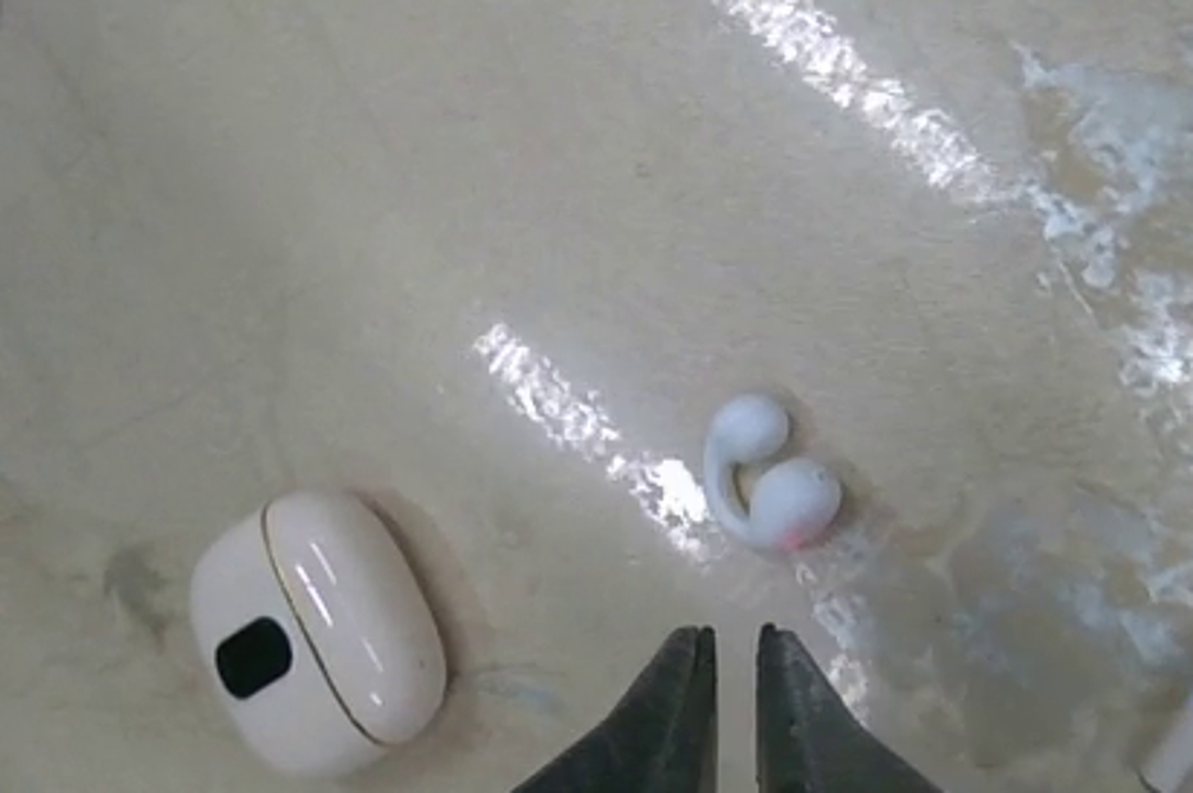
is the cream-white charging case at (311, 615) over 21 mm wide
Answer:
Yep
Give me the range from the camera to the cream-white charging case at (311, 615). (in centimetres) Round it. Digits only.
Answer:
21
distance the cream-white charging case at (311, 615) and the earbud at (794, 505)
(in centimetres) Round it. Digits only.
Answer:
9
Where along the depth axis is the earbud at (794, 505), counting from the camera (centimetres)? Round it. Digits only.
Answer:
20
